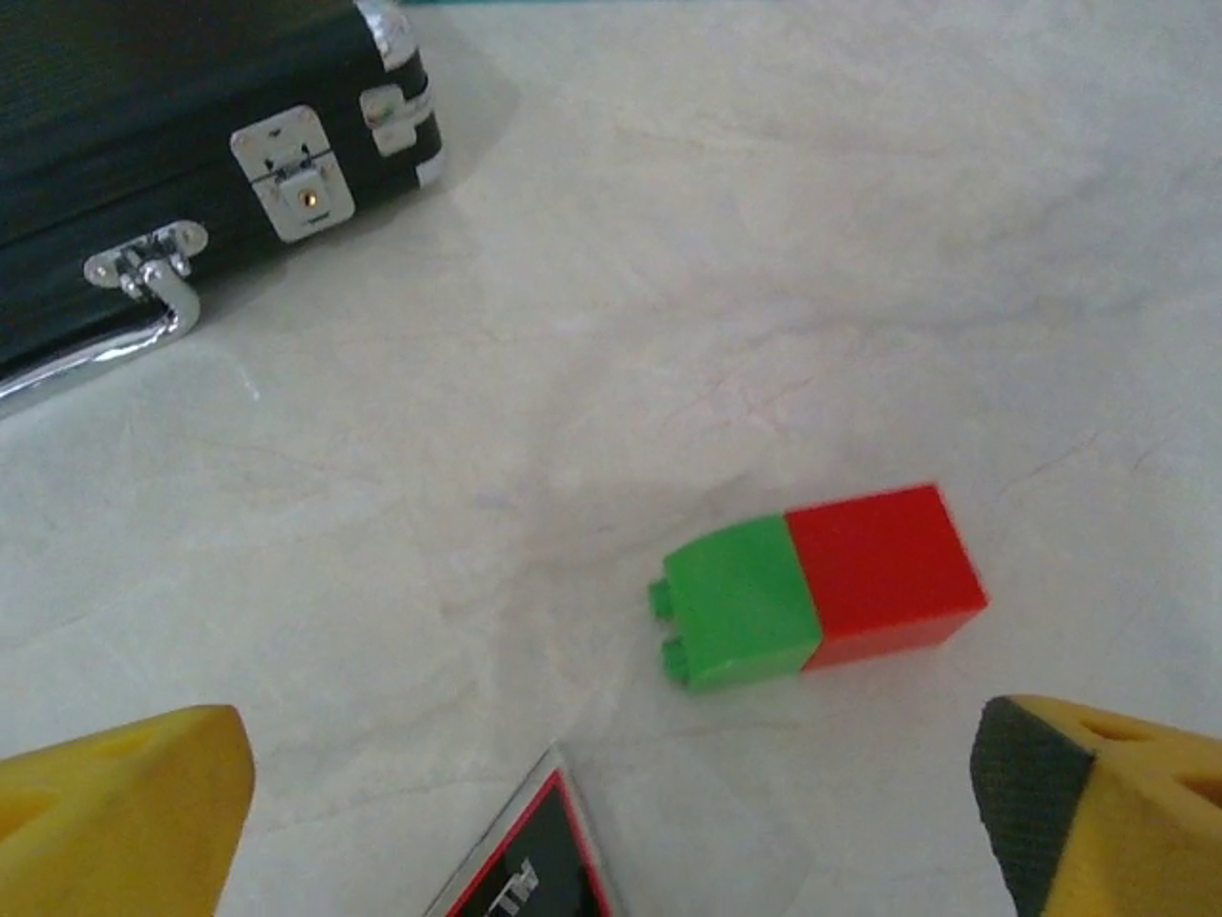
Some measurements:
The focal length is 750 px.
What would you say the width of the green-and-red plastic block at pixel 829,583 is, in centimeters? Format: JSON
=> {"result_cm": 3.8}
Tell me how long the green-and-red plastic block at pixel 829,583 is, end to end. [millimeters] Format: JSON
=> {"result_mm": 75}
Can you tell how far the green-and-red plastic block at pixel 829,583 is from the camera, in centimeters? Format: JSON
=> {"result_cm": 16.9}
